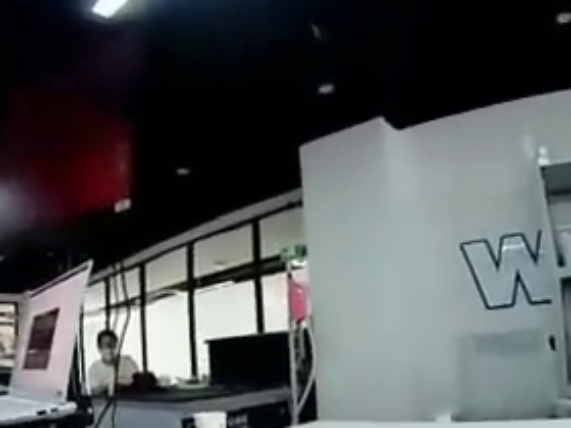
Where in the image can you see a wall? (500, 268)
